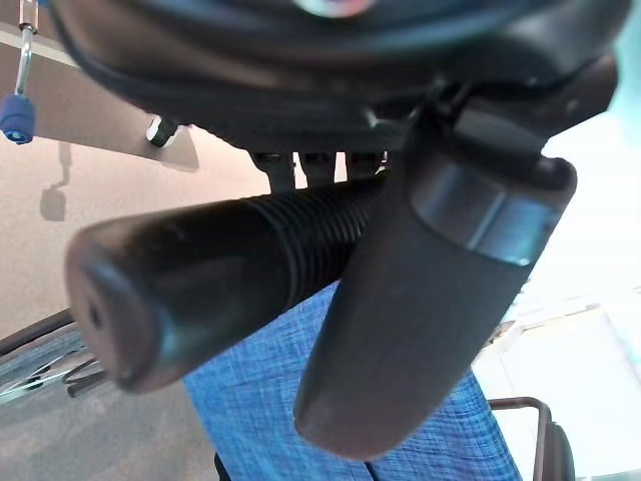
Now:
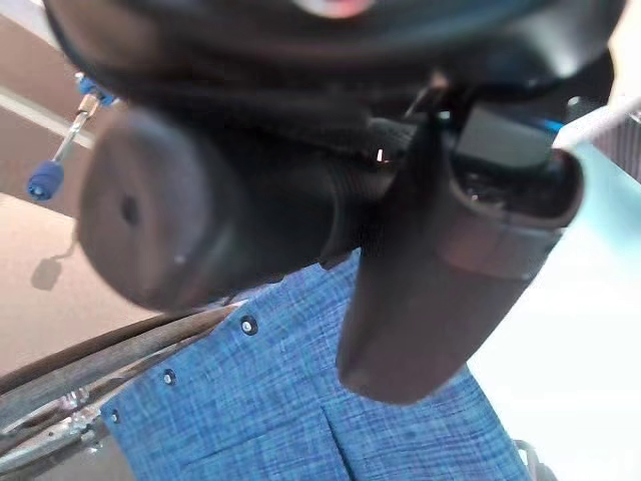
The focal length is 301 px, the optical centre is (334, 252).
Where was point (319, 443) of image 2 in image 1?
hidden
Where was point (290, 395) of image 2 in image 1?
hidden
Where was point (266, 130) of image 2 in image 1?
moved
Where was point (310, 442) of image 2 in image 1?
hidden
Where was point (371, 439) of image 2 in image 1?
hidden
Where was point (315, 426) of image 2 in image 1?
hidden
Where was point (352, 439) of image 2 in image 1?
hidden
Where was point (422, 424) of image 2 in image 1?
hidden
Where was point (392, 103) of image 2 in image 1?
on the gripper
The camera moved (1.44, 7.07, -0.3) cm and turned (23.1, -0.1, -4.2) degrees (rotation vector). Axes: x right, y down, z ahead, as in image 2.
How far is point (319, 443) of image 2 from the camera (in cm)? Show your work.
Match in image 1: hidden, so can't triangulate
Estimated depth ≈ 19.2 cm
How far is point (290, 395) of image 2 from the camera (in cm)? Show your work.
Match in image 1: hidden, so can't triangulate
Estimated depth ≈ 19.9 cm
